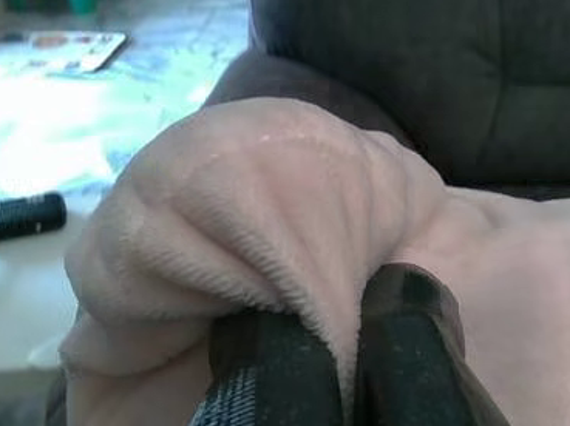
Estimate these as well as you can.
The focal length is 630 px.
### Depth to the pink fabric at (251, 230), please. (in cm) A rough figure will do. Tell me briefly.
The camera is separated from the pink fabric at (251, 230) by 7 centimetres.

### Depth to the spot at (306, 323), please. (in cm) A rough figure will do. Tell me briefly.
The camera is separated from the spot at (306, 323) by 7 centimetres.

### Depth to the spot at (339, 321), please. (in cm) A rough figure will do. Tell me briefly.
The camera is separated from the spot at (339, 321) by 7 centimetres.

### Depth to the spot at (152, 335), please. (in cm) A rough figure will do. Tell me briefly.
The camera is separated from the spot at (152, 335) by 9 centimetres.

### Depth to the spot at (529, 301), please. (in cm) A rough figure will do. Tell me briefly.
The camera is separated from the spot at (529, 301) by 11 centimetres.

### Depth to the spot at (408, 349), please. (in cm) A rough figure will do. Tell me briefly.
The camera is separated from the spot at (408, 349) by 7 centimetres.

